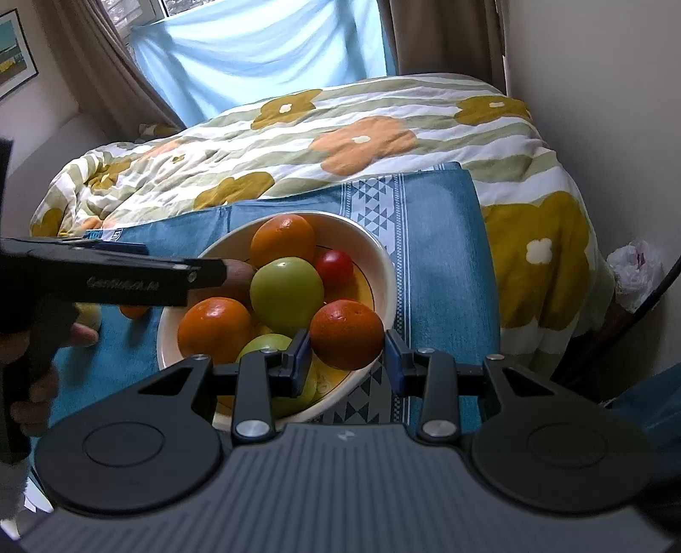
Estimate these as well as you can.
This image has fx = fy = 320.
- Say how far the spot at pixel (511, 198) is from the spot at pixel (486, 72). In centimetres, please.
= 96.3
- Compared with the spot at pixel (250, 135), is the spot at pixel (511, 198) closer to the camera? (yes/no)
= Yes
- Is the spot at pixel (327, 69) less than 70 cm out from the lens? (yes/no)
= No
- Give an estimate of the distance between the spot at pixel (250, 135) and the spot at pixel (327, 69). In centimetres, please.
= 63.0
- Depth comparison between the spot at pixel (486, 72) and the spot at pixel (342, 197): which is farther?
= spot at pixel (486, 72)
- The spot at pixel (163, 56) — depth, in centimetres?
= 124.4
